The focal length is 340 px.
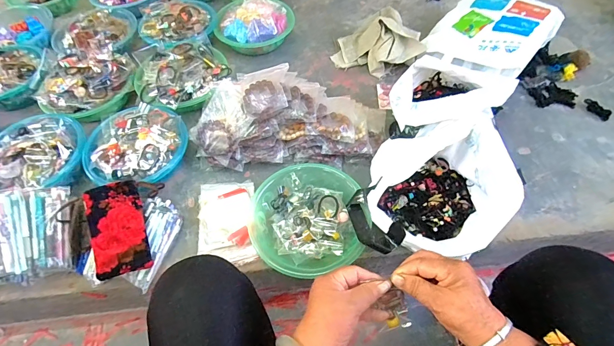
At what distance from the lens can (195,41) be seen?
3.004ft

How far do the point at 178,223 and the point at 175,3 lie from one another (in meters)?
0.737

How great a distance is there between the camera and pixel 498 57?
2.706ft

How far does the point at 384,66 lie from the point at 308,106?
1.155ft

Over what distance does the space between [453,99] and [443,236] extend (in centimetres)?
30.8

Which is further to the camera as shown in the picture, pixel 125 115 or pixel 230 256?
pixel 125 115

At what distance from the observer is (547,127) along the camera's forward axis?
852 mm

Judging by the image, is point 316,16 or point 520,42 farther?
point 316,16

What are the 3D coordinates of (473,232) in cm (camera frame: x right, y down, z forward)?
(27.9, 9.9, 56.2)

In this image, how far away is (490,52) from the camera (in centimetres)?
84.7

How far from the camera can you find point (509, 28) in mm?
863

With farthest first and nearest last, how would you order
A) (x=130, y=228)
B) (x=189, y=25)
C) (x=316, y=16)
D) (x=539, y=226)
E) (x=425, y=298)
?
1. (x=316, y=16)
2. (x=189, y=25)
3. (x=539, y=226)
4. (x=130, y=228)
5. (x=425, y=298)

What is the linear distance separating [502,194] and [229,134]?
0.549 metres

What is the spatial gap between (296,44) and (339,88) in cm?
23.3

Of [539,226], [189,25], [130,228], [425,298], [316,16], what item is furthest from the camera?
[316,16]

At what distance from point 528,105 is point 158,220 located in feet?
3.129

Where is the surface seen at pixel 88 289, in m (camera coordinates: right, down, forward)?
(-0.433, 0.230, 0.665)

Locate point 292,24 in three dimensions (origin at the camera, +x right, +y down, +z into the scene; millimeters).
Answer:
(-46, -459, 1035)

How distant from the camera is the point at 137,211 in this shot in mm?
663

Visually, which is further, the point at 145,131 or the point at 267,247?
the point at 145,131

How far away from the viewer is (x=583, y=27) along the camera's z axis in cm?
109.3

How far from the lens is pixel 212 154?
0.769 m

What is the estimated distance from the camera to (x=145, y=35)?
96.8cm
